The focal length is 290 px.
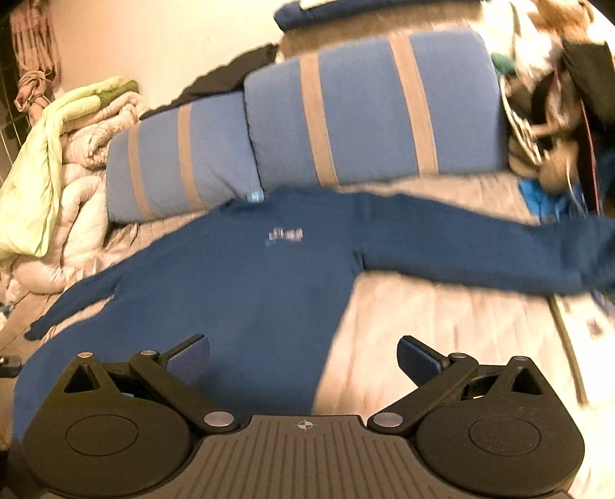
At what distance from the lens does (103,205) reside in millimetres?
771

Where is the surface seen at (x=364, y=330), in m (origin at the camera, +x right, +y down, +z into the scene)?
(0.061, 0.066, 0.296)

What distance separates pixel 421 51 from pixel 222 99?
0.502 metres

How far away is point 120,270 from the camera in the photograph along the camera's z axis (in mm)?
609

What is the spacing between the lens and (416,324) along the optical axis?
28.1cm

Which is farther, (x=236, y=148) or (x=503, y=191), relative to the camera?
(x=236, y=148)

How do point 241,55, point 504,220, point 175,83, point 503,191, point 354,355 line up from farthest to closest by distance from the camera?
point 175,83 > point 241,55 > point 503,191 > point 504,220 > point 354,355

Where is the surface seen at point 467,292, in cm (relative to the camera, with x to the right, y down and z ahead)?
(18.2, 2.8, 29.0)

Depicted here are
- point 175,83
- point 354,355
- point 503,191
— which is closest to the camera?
point 354,355

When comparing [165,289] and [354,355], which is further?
[165,289]

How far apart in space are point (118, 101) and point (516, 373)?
4.359ft

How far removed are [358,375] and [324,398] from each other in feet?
0.127

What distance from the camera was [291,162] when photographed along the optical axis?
2.051 ft

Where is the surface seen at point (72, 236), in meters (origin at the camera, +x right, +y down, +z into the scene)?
(-0.749, -0.102, 0.696)

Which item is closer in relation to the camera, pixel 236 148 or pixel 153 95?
pixel 236 148

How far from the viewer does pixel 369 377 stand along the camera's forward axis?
0.252 metres

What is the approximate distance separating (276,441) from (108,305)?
0.517 meters

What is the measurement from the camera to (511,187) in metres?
0.422

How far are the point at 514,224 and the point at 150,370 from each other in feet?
1.459

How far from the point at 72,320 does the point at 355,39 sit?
0.961 metres

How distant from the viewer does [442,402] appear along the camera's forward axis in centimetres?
6.2

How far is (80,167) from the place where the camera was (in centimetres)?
72.8

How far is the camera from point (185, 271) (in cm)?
47.3
